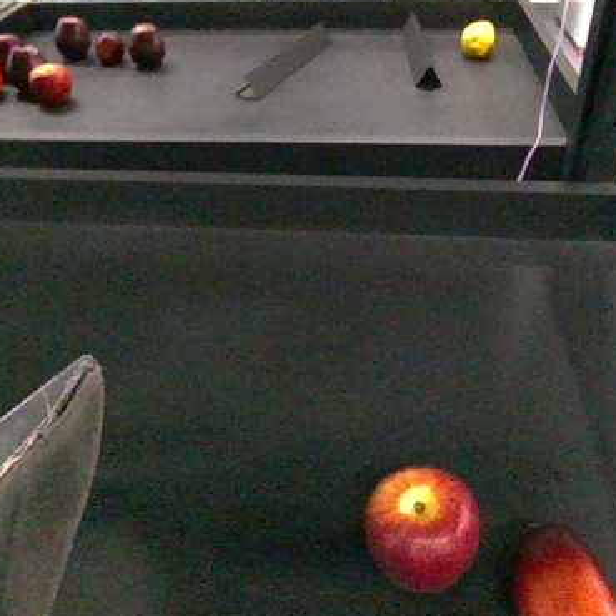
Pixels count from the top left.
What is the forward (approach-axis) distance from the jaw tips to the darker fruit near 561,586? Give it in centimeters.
18.1 centimeters.
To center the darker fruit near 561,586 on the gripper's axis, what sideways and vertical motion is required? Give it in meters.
0.149 meters to the right, then 0.343 meters down.
